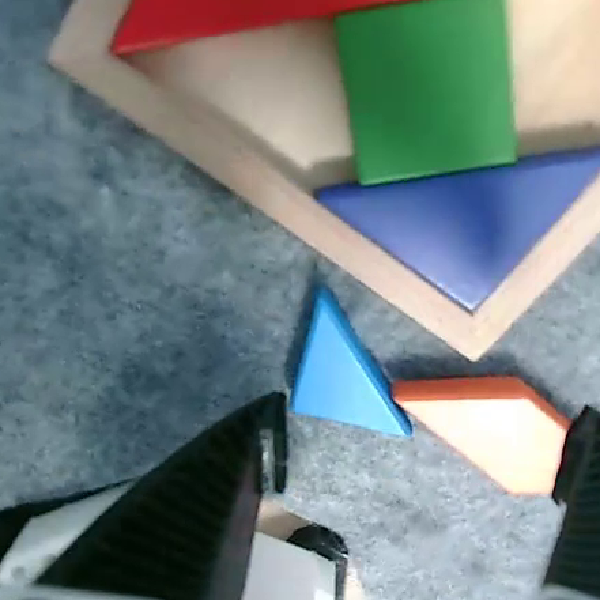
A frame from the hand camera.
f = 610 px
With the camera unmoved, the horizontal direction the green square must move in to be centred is left.
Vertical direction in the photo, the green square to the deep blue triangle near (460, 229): down.
